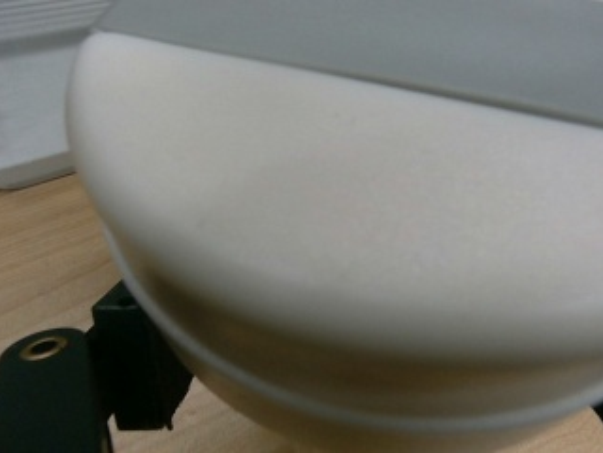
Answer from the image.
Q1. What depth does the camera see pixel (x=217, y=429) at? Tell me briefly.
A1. Estimated at 5.4 inches.

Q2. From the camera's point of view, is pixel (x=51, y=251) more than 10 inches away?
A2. No.

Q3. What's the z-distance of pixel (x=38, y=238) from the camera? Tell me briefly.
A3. Looks like 7.0 inches.

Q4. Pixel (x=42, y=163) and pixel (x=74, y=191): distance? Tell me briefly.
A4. Roughly 0.7 inches.

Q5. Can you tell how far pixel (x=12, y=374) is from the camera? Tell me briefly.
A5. Roughly 2.5 inches from the viewpoint.

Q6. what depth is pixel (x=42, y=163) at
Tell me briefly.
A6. Somewhere near 7.4 inches.

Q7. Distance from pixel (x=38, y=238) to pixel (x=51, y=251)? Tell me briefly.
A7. Straight line: 0.4 inches.

